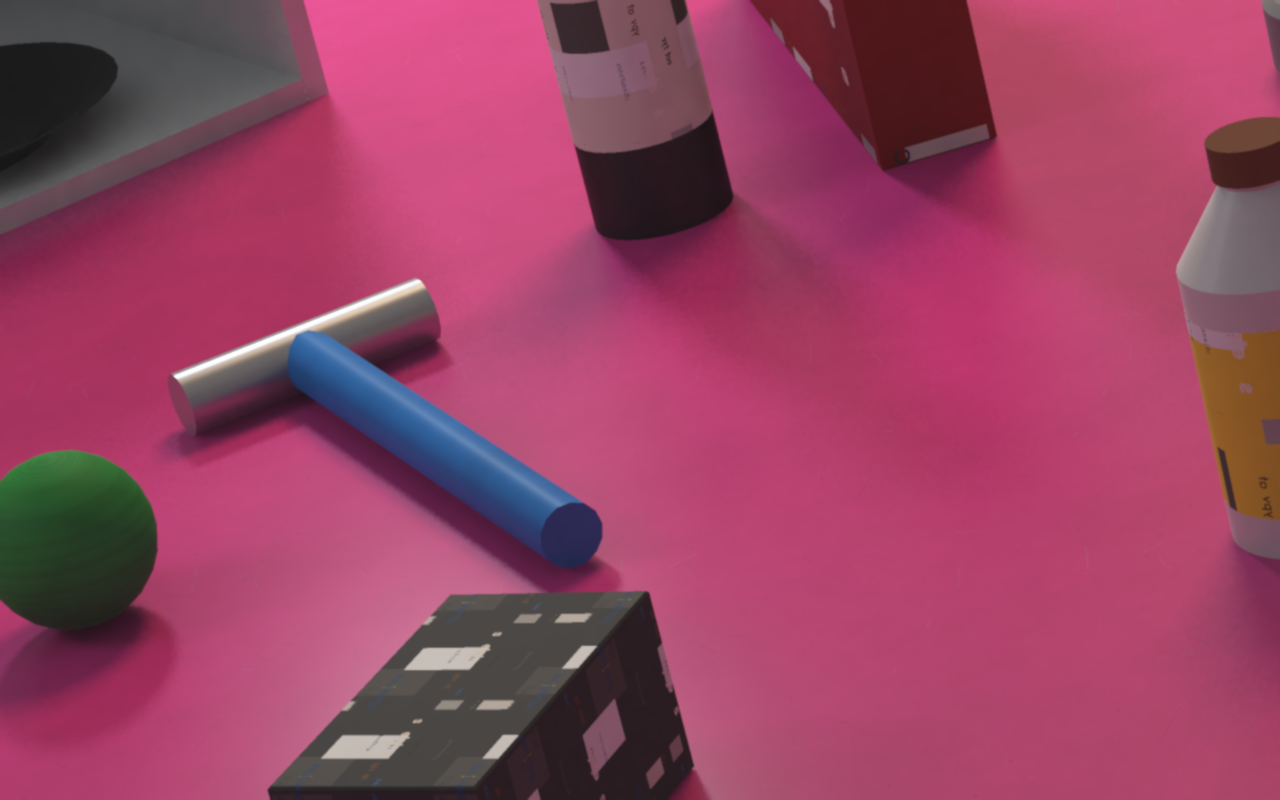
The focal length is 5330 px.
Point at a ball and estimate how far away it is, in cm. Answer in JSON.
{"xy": [73, 540], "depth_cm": 194.5}
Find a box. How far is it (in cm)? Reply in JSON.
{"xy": [509, 708], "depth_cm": 167.4}
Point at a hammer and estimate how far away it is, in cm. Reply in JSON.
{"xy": [388, 413], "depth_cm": 204.9}
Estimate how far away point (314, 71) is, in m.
2.50
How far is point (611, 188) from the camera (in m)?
2.22
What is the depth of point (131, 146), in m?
2.46
